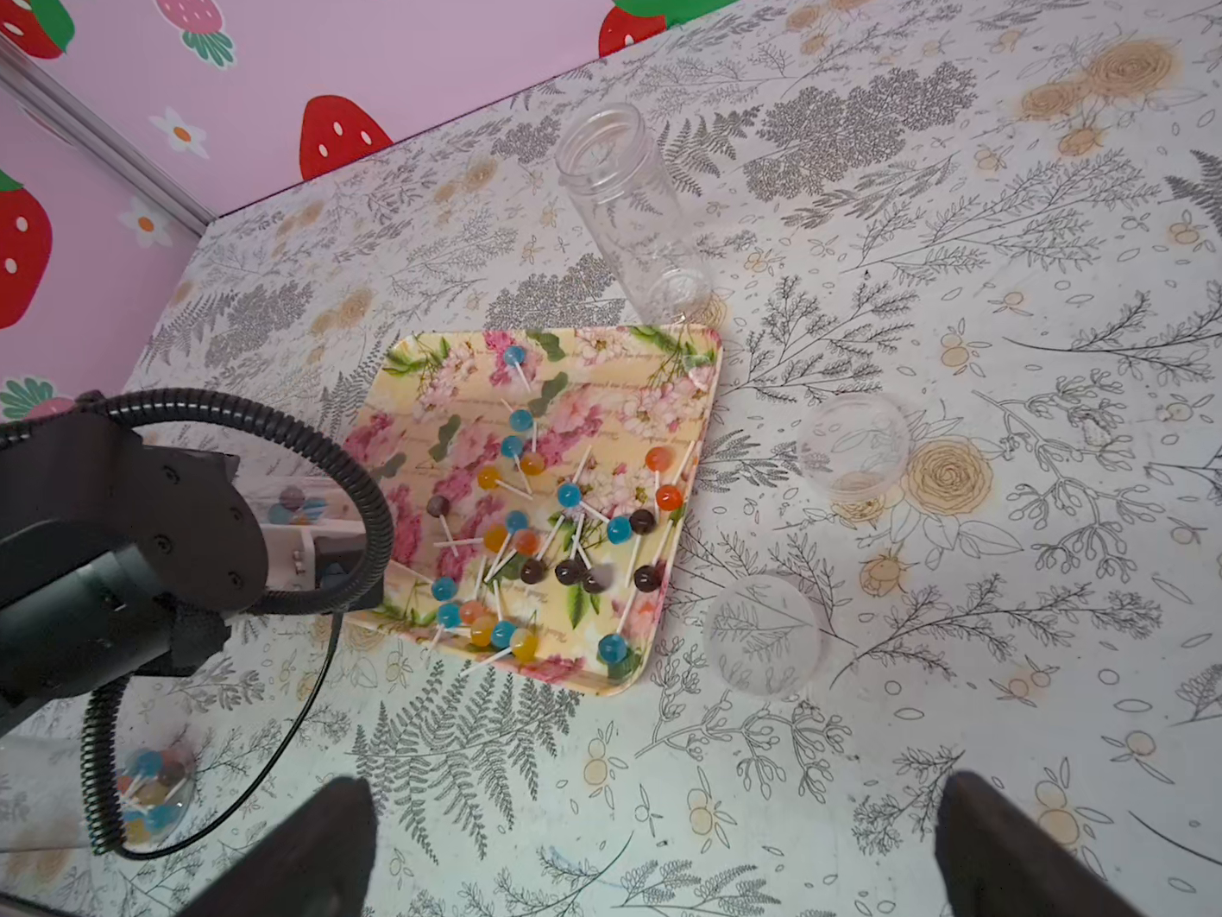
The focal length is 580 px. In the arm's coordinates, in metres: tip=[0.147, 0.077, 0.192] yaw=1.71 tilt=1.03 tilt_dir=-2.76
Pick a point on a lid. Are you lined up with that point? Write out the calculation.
Lid: at (853, 437)
Spot straight below the gripper: (816, 828)
Error right in the image ≈ 0.043 m
Error up in the image ≈ 0.172 m
Image right, in the arm's axes = (cos(yaw), sin(yaw)) = (cos(1.71), sin(1.71)) = (-0.139, 0.990)
Image up, in the arm's axes = (-sin(yaw), cos(yaw)) = (-0.990, -0.139)
Move = error right * image right + error up * image up = 0.043 * (-0.139, 0.990) + 0.172 * (-0.990, -0.139) = (-0.176, 0.019) m
Goal = tip + move = (0.147, 0.077) + (-0.176, 0.019) = (-0.029, 0.096) m
Distance to move = sqrt((-0.176)^2 + 0.019^2) = 0.177 m
Lined up (within 0.02 m)? 0.177 >= 0.02, so no
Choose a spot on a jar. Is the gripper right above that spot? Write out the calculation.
Jar: at (617, 181)
Spot straight below the gripper: (816, 828)
Error right in the image ≈ -0.049 m
Error up in the image ≈ 0.273 m
Image right, in the arm's axes = (cos(yaw), sin(yaw)) = (cos(1.71), sin(1.71)) = (-0.139, 0.990)
Image up, in the arm's axes = (-sin(yaw), cos(yaw)) = (-0.990, -0.139)
Move = error right * image right + error up * image up = -0.049 * (-0.139, 0.990) + 0.273 * (-0.990, -0.139) = (-0.263, -0.086) m
Goal = tip + move = (0.147, 0.077) + (-0.263, -0.086) = (-0.116, -0.009) m
Distance to move = sqrt((-0.263)^2 + (-0.086)^2) = 0.277 m
Lined up (within 0.02 m)? 0.277 >= 0.02, so no
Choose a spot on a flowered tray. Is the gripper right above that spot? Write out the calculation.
Flowered tray: at (617, 394)
Spot straight below the gripper: (816, 828)
Error right in the image ≈ -0.096 m
Error up in the image ≈ 0.235 m
Image right, in the arm's axes = (cos(yaw), sin(yaw)) = (cos(1.71), sin(1.71)) = (-0.139, 0.990)
Image up, in the arm's axes = (-sin(yaw), cos(yaw)) = (-0.990, -0.139)
Move = error right * image right + error up * image up = -0.096 * (-0.139, 0.990) + 0.235 * (-0.990, -0.139) = (-0.219, -0.128) m
Goal = tip + move = (0.147, 0.077) + (-0.219, -0.128) = (-0.072, -0.051) m
Distance to move = sqrt((-0.219)^2 + (-0.128)^2) = 0.254 m
Lined up (within 0.02 m)? 0.254 >= 0.02, so no
